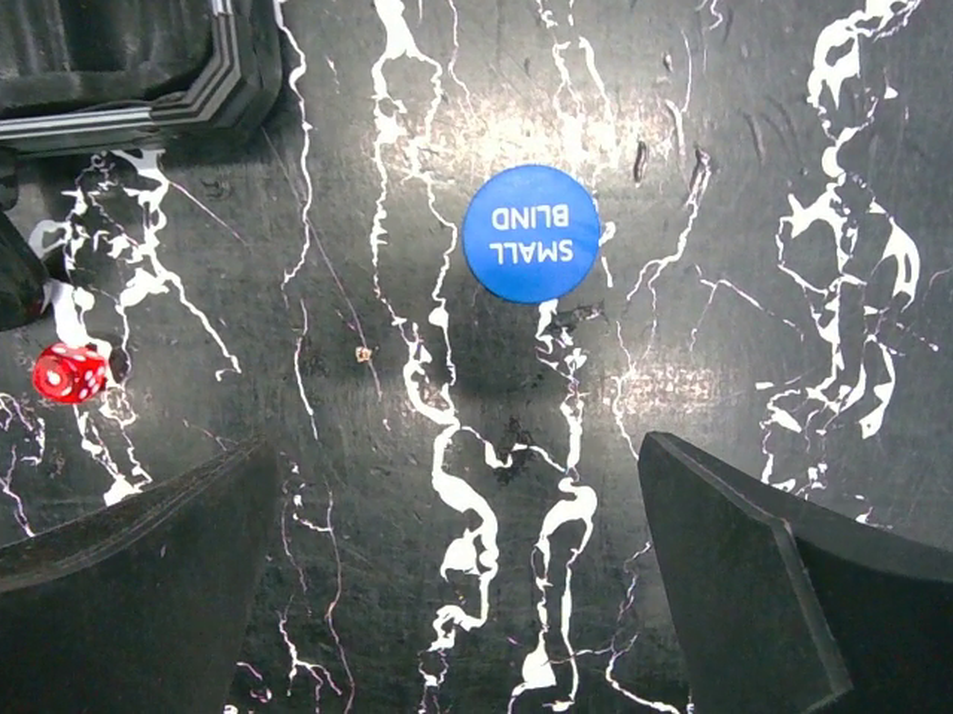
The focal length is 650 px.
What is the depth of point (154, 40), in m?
0.199
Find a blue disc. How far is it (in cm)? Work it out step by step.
Pixel: (530, 222)
Edges: (462, 234), (599, 234)
Span in pixels = 599 - 462 = 137 px
Actual span ≈ 4.9 cm
Distance = focal length × actual span / span in pixels = 650 × 4.9 / 137 = 23.2 cm
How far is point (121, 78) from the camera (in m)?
0.187
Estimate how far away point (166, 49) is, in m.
0.196
